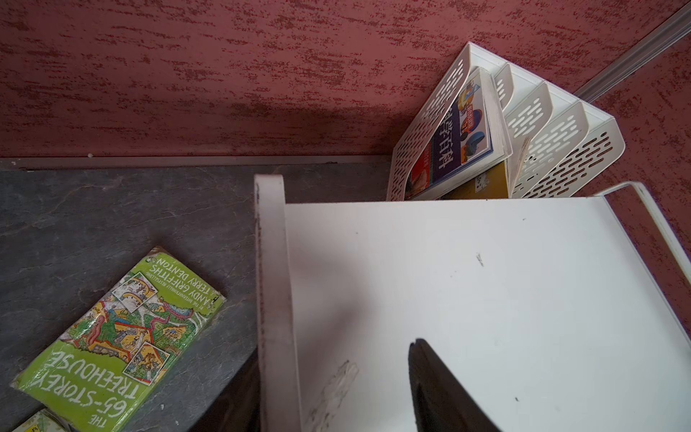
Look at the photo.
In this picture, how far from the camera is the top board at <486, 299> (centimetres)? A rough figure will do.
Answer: Maybe 14 centimetres.
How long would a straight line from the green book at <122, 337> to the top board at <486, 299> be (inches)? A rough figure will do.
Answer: My estimate is 17 inches.
